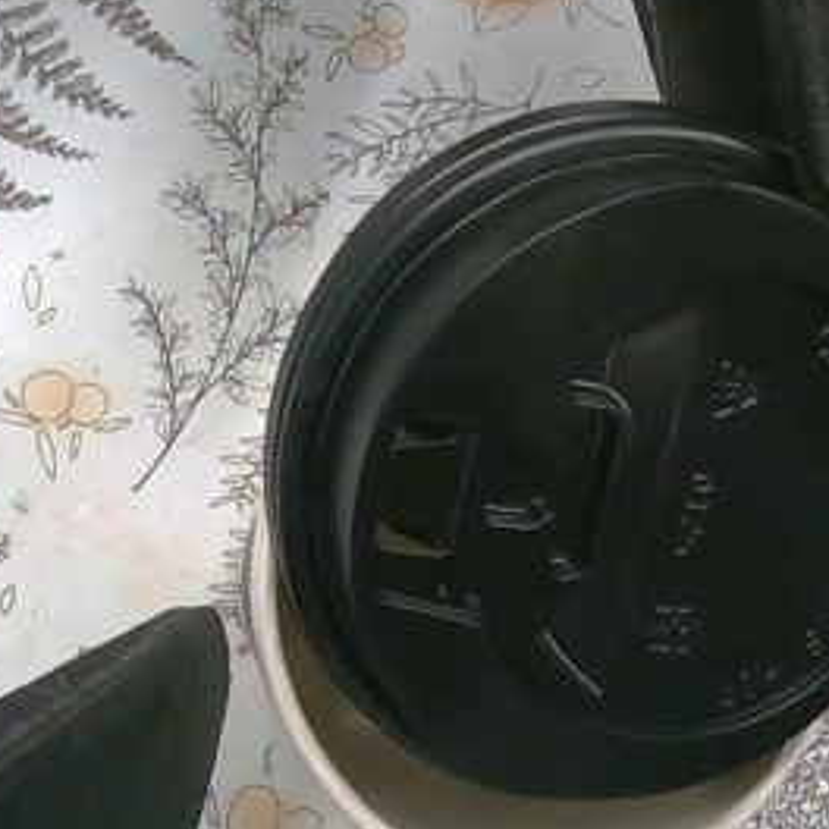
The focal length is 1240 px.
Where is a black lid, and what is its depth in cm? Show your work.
Location: (610, 428)
Edges: (607, 111), (607, 796)
Size in pixels = 796 - 111 = 685 px
True size ≈ 8.0 cm
Depth = focal length · true size / size in pixels = 1240 · 8.0 / 685 = 14.5 cm
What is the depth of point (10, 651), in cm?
23.7
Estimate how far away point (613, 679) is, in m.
0.146
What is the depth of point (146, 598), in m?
0.248
